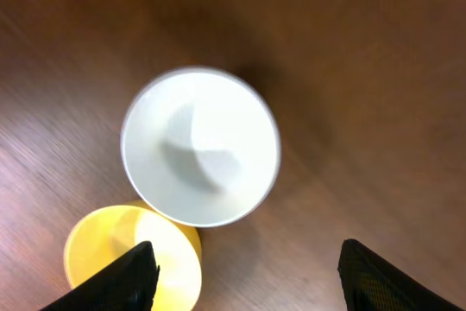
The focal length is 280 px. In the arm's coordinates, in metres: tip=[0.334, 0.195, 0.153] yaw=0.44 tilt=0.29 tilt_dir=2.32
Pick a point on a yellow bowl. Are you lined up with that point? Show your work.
Yellow bowl: at (118, 225)
Going straight down, the gripper lands at: (264, 174)
Gap right in the picture ≈ -0.148 m
Gap up in the picture ≈ -0.070 m
Picture right, in the arm's axes = (cos(yaw), sin(yaw)) = (cos(0.44), sin(0.44)) = (0.905, 0.426)
Picture up, in the arm's axes = (-sin(yaw), cos(yaw)) = (-0.426, 0.905)
Move = gap right × picture right + gap up × picture up = -0.148 × (0.905, 0.426) + (-0.070) × (-0.426, 0.905) = (-0.104, -0.126) m
Target = tip + move = (0.334, 0.195) + (-0.104, -0.126) = (0.230, 0.069) m
Length of the move = √((-0.104)² + (-0.126)²) = 0.163 m
Lined up (within 0.02 m)? 0.163 ≥ 0.02, so no
